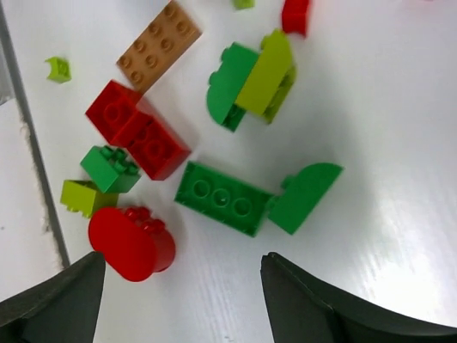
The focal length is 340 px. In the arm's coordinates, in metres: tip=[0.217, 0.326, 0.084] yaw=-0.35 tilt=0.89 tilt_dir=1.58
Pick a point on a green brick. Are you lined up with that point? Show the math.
Green brick: pixel (114, 174)
Going straight down, the gripper lands at: (238, 235)
Error right in the picture ~ -0.082 m
Error up in the picture ~ 0.044 m
Picture right, in the arm's axes = (cos(yaw), sin(yaw)) = (cos(-0.35), sin(-0.35)) = (0.939, -0.343)
Picture up, in the arm's axes = (-sin(yaw), cos(yaw)) = (0.343, 0.939)
Move = error right * picture right + error up * picture up = -0.082 * (0.939, -0.343) + 0.044 * (0.343, 0.939) = (-0.062, 0.069) m
New position = tip + move = (0.217, 0.326) + (-0.062, 0.069) = (0.155, 0.395) m
Length of the move = sqrt((-0.062)**2 + 0.069**2) = 0.093 m
Lined up (within 0.02 m)? 0.093 >= 0.02, so no
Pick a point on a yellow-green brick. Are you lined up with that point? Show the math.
Yellow-green brick: pixel (269, 83)
Going straight down, the gripper lands at: (238, 235)
Error right in the picture ~ 0.027 m
Error up in the picture ~ 0.093 m
Picture right, in the arm's axes = (cos(yaw), sin(yaw)) = (cos(-0.35), sin(-0.35)) = (0.939, -0.343)
Picture up, in the arm's axes = (-sin(yaw), cos(yaw)) = (0.343, 0.939)
Move = error right * picture right + error up * picture up = 0.027 * (0.939, -0.343) + 0.093 * (0.343, 0.939) = (0.057, 0.078) m
New position = tip + move = (0.217, 0.326) + (0.057, 0.078) = (0.274, 0.404) m
Length of the move = sqrt(0.057**2 + 0.078**2) = 0.097 m
Lined up (within 0.02 m)? 0.097 >= 0.02, so no
